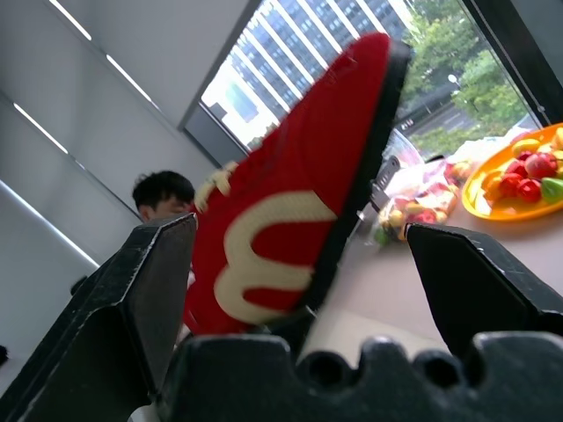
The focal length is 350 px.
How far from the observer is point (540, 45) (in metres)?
0.658

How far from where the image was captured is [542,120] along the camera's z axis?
71.4 centimetres

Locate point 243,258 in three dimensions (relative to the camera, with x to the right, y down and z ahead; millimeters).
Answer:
(-14, 19, 138)

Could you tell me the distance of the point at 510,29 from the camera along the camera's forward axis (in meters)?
0.654

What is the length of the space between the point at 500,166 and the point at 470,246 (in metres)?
0.573

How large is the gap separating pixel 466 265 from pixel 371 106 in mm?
64

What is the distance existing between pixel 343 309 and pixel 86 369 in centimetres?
55.2

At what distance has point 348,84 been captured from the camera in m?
0.122

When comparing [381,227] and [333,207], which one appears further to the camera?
[381,227]

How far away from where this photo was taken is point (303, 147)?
128 millimetres

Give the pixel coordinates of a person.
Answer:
(163, 189)

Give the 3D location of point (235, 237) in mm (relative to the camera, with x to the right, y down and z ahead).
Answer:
(-17, 11, 139)

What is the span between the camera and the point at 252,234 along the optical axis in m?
0.135

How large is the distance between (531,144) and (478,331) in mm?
562

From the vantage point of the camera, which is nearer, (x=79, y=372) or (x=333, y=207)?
(x=79, y=372)

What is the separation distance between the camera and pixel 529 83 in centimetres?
68.6

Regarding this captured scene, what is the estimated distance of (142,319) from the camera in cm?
6.2

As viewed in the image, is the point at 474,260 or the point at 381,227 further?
the point at 381,227
